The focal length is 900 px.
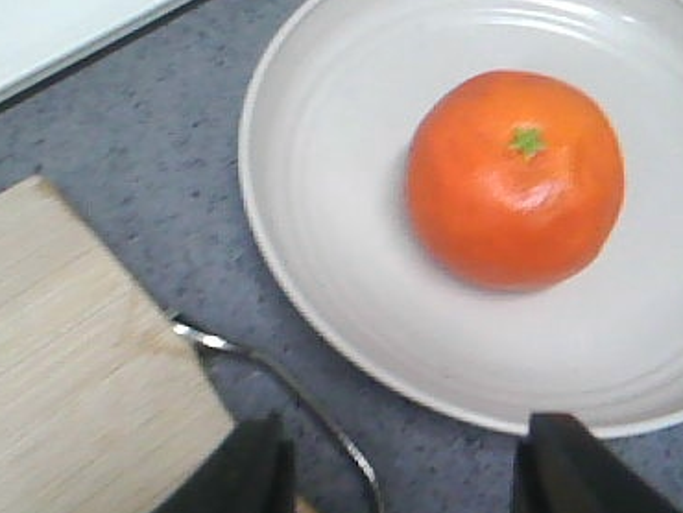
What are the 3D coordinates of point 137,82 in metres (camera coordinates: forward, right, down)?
(0.340, -0.074, -0.064)

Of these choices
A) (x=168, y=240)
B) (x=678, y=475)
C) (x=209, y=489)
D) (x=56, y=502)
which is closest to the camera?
(x=209, y=489)

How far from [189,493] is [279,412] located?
19.0 cm

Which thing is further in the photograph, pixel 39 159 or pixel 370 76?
pixel 370 76

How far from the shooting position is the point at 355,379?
0.961 feet

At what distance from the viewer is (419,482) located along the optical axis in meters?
0.28

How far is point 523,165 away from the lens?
26.6 centimetres

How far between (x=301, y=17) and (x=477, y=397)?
148 mm

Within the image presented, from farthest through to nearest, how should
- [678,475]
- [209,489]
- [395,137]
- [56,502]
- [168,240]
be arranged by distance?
[395,137] → [168,240] → [678,475] → [56,502] → [209,489]

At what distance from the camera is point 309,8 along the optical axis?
328 mm

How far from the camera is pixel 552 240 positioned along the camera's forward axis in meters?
0.27

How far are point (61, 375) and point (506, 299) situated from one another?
0.14 m

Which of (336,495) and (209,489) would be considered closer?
(209,489)

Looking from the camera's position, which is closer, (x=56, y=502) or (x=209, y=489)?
(x=209, y=489)

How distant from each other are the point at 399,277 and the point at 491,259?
0.143 ft

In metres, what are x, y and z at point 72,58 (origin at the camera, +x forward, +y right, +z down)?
(0.329, -0.094, -0.070)

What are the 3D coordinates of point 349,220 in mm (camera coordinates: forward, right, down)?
(319, 3, -13)

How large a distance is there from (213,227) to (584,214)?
12.6cm

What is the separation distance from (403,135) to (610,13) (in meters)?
0.10

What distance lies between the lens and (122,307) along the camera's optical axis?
281 millimetres

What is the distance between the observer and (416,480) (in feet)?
0.91

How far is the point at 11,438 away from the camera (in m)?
0.26

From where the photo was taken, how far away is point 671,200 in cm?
33.4
